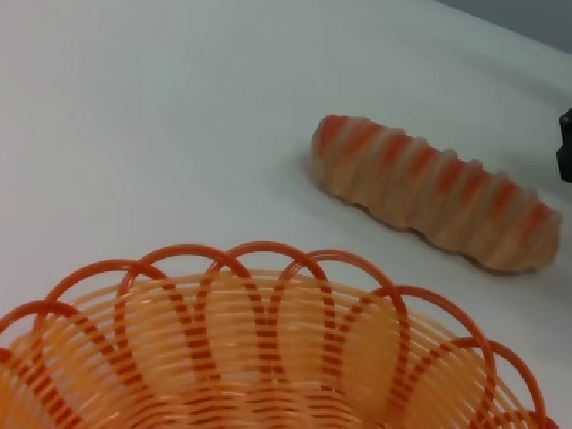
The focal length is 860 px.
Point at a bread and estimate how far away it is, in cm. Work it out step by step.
Location: (437, 191)
Edges: (313, 138), (557, 250)
Size in the image = √((557 - 313)² + (250 - 138)²) = 268 px
True size ≈ 14.0 cm
Depth = focal length · true size / size in the image = 860 · 14.0 / 268 = 44.9 cm
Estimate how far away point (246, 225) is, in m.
0.42
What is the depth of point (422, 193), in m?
0.45
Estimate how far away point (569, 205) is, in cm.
54.1
